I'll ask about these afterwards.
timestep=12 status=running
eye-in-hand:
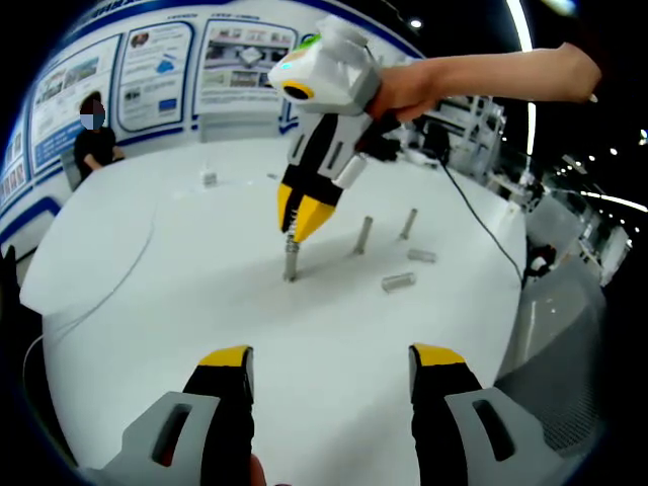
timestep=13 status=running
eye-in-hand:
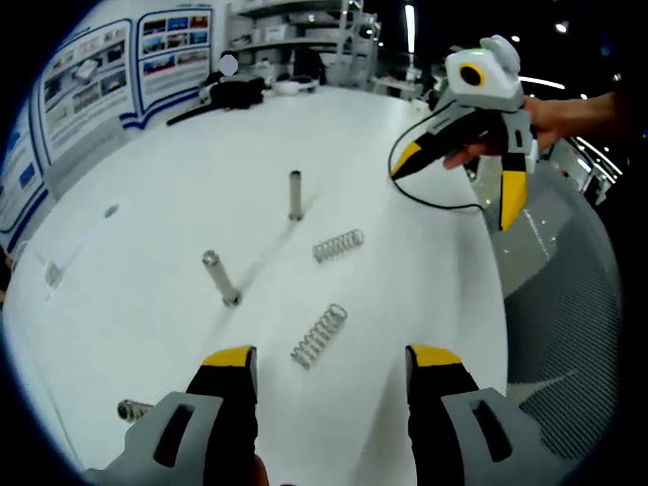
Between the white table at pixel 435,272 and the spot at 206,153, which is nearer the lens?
The white table at pixel 435,272
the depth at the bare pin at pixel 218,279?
13.5 cm
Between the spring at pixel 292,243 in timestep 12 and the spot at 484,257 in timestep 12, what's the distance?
42.6 cm
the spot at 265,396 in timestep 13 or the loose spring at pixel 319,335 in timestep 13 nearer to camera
The spot at 265,396 in timestep 13
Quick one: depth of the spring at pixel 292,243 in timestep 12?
21.7 cm
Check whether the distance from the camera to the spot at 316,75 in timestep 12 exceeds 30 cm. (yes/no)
No
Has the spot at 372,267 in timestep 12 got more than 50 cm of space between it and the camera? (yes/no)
No
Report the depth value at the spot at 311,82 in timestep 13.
88.3 cm
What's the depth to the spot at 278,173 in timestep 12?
54.3 cm
